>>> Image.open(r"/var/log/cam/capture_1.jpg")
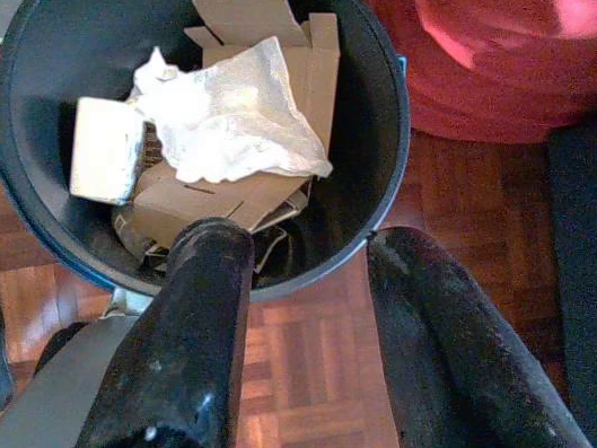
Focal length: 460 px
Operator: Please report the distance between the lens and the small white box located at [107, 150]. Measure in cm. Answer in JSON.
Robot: {"value_cm": 39.9}
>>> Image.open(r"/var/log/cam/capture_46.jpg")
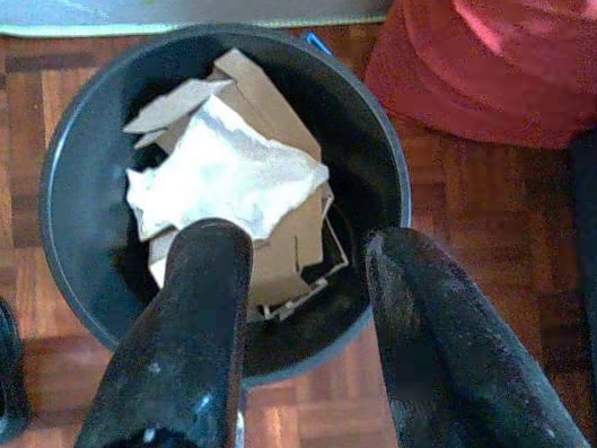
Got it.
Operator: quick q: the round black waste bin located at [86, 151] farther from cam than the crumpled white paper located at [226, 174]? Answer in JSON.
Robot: {"value": false}
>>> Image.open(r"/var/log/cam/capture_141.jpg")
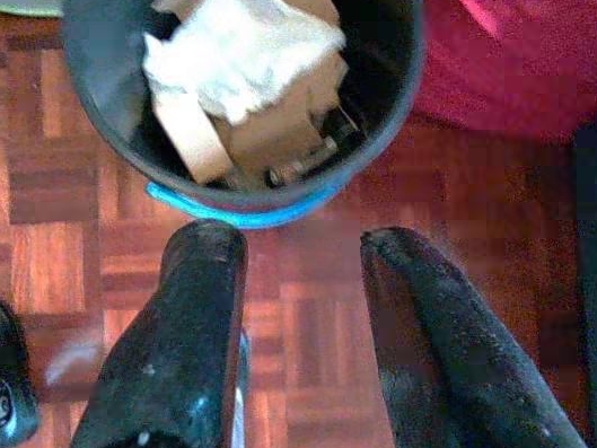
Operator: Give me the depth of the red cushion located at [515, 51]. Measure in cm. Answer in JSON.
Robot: {"value_cm": 46.5}
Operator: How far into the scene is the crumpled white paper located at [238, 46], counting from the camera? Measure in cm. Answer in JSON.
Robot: {"value_cm": 49.5}
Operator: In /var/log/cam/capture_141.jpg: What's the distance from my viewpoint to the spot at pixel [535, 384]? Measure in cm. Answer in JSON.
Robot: {"value_cm": 6.5}
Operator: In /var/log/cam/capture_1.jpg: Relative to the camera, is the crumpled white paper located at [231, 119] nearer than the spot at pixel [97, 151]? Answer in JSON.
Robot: {"value": false}
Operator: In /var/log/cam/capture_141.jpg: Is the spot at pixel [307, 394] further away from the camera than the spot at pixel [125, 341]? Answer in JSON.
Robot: {"value": true}
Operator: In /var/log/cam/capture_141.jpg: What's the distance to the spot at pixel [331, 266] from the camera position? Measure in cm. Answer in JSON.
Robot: {"value_cm": 66.9}
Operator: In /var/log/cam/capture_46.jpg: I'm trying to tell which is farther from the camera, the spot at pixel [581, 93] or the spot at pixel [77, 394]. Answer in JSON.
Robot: {"value": "spot at pixel [77, 394]"}
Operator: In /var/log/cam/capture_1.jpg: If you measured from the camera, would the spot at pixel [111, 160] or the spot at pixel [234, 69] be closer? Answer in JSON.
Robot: {"value": "spot at pixel [111, 160]"}
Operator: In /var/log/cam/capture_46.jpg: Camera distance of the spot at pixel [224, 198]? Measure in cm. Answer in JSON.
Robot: {"value_cm": 48.5}
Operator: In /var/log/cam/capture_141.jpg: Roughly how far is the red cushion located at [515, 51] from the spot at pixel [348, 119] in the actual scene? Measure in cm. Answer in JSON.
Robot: {"value_cm": 18.0}
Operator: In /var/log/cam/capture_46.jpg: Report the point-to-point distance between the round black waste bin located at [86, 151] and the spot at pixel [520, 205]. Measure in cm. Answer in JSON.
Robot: {"value_cm": 61.4}
